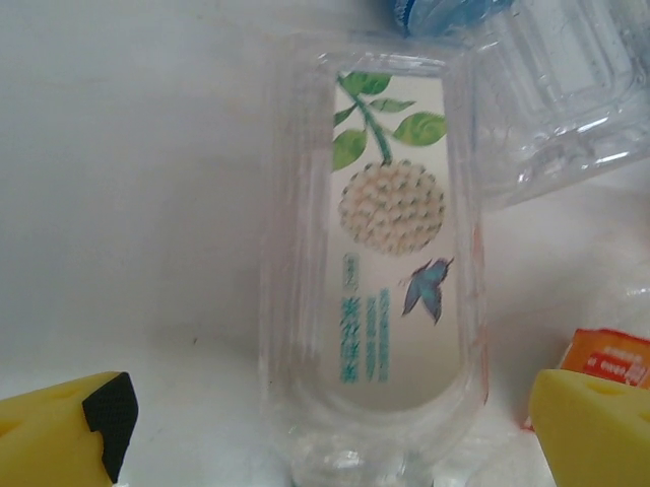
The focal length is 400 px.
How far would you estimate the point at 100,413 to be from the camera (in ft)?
0.266

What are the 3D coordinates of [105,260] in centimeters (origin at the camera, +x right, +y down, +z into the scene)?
(-7.5, 0.6, 13.5)

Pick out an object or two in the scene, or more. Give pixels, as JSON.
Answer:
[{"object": "crinkled clear bottle", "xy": [391, 255]}]

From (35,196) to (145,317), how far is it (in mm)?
56

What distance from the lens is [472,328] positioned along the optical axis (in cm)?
15.0

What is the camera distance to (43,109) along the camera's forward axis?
13.7cm

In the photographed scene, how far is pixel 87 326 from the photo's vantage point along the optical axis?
0.133m

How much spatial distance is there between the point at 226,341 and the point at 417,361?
0.245ft

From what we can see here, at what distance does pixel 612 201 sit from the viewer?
0.532ft

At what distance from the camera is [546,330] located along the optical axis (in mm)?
154

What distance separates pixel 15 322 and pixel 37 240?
2.7 cm

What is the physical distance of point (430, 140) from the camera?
0.301 feet

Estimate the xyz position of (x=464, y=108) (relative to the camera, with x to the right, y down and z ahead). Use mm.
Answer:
(55, -53, 157)

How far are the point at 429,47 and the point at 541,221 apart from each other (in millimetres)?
83

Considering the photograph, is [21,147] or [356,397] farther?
[21,147]

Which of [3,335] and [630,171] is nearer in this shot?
[3,335]

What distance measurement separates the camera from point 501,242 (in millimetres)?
154

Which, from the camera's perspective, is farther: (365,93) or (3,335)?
(3,335)
